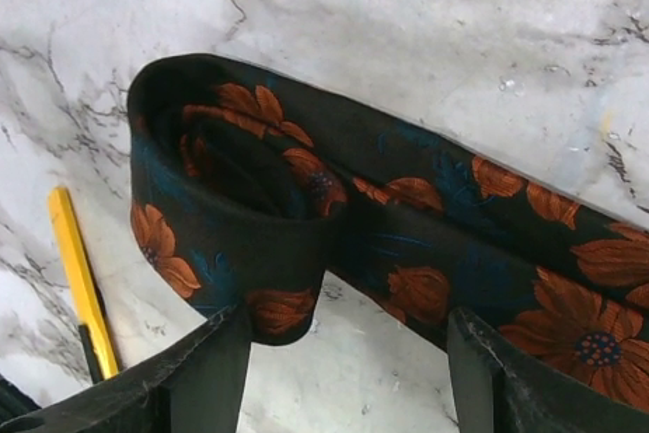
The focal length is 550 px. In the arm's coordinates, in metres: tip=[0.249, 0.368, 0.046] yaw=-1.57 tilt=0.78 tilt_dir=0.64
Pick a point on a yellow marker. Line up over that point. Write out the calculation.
Yellow marker: pixel (87, 299)
Spot straight below the gripper: (384, 298)
Gap right in the picture ≈ -0.159 m
Gap up in the picture ≈ -0.029 m
Picture right, in the arm's axes = (cos(yaw), sin(yaw)) = (cos(-1.57), sin(-1.57)) = (0.001, -1.000)
Picture up, in the arm's axes = (-sin(yaw), cos(yaw)) = (1.000, 0.001)
Move = gap right · picture right + gap up · picture up = -0.159 · (0.001, -1.000) + (-0.029) · (1.000, 0.001) = (-0.029, 0.159) m
Goal = tip + move = (0.249, 0.368) + (-0.029, 0.159) = (0.220, 0.527) m
Length of the move = √((-0.029)² + 0.159²) = 0.162 m
Lined up before the move (within 0.02 m)? 0.162 ≥ 0.02, so no
